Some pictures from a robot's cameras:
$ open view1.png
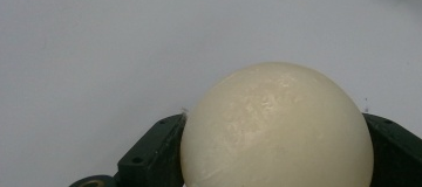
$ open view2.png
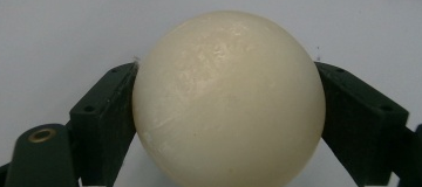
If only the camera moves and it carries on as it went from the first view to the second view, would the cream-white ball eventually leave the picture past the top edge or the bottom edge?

the top edge

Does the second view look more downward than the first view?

yes

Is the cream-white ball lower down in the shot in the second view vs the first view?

no

